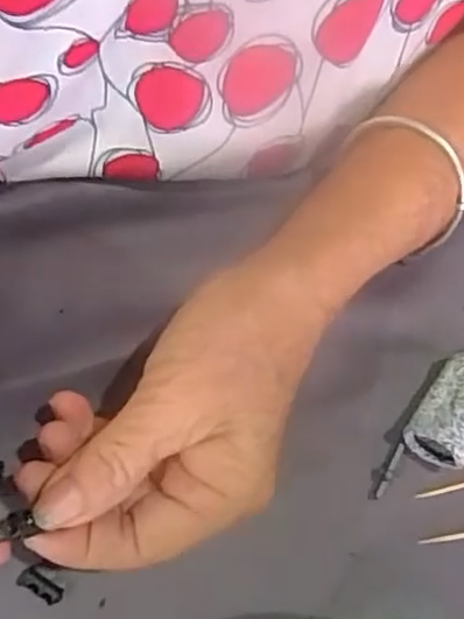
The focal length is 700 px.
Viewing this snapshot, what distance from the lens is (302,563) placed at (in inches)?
10.46

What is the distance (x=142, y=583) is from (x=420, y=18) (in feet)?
0.767

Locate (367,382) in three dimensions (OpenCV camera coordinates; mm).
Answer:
(57, 31, 292)

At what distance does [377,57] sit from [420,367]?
0.124m

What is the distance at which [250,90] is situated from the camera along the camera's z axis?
0.255m

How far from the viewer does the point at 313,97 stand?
0.868 feet

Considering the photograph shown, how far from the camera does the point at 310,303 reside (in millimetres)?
240

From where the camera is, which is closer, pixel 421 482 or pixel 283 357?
pixel 283 357

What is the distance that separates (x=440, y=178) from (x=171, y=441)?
138 millimetres

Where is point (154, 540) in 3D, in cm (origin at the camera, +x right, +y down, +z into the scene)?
(-2.5, 7.6, 22.8)

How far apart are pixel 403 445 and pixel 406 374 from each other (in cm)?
3.1

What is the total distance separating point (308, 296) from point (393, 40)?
10.4 centimetres

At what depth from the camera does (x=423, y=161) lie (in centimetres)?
26.1

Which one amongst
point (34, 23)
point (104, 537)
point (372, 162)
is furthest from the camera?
point (372, 162)

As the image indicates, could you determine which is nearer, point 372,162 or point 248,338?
point 248,338

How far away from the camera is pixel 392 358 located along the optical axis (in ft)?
0.966

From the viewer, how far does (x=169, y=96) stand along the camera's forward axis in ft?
0.840

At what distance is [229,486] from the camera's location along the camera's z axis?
225 millimetres

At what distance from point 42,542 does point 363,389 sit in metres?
0.140

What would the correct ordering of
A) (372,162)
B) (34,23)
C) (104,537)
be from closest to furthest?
(34,23) < (104,537) < (372,162)

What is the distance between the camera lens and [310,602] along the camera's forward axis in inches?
10.21

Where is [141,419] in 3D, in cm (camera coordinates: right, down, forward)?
(-2.9, 3.5, 22.3)
